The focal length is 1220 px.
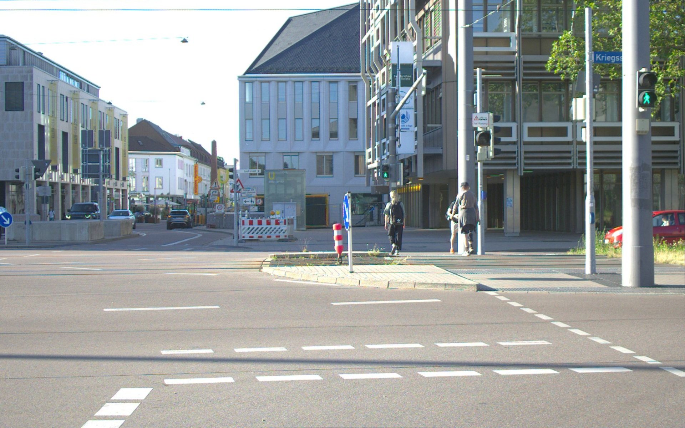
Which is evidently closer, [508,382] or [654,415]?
[654,415]

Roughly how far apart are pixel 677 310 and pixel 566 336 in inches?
123

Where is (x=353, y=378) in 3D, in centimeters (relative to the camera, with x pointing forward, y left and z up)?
(1013, -11, -139)

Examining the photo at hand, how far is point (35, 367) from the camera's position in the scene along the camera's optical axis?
1061 centimetres

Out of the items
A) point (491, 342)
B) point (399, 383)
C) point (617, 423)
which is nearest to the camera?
point (617, 423)

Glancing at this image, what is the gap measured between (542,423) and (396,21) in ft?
210

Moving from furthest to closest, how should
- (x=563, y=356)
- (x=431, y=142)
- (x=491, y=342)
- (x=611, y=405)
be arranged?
(x=431, y=142), (x=491, y=342), (x=563, y=356), (x=611, y=405)

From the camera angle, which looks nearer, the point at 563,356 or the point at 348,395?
the point at 348,395

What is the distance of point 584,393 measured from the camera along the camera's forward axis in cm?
957

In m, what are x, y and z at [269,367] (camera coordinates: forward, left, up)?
(10.73, 0.62, -1.37)

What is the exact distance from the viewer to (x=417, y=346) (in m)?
12.2

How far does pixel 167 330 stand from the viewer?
44.2 feet

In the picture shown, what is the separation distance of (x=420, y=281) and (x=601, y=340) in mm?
5983

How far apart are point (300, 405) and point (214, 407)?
24.3 inches

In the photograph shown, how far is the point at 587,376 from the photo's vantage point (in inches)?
409

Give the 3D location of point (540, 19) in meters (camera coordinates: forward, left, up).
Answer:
(61.59, -10.09, 9.53)

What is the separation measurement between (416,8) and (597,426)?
5158 cm

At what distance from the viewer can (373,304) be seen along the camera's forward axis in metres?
16.0

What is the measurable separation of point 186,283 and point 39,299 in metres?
2.93

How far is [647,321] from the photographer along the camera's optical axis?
14277mm

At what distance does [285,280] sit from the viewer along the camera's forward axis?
19.7 metres

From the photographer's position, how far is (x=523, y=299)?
54.4ft

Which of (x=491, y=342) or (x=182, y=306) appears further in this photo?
(x=182, y=306)
